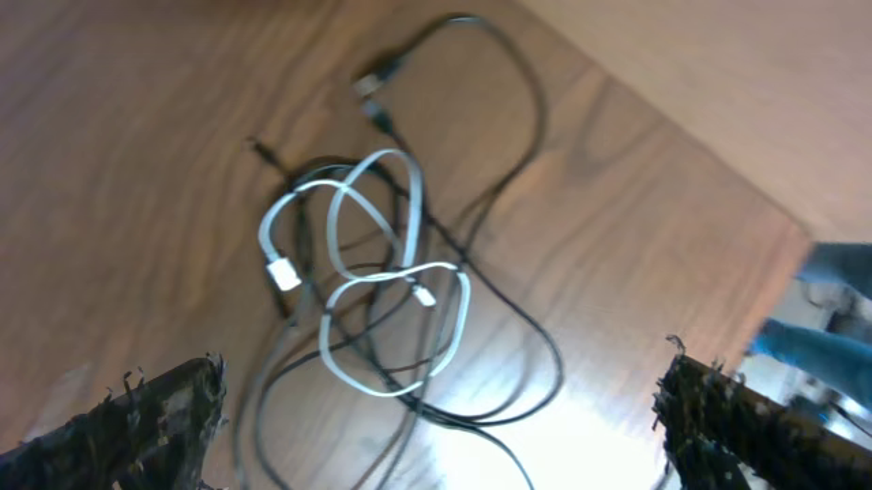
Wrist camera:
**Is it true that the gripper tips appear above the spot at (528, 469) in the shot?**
yes

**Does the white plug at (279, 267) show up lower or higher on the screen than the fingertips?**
higher

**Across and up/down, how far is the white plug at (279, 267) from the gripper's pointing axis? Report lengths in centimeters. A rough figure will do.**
13cm left, then 10cm down

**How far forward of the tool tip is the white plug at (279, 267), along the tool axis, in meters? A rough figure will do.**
0.26m

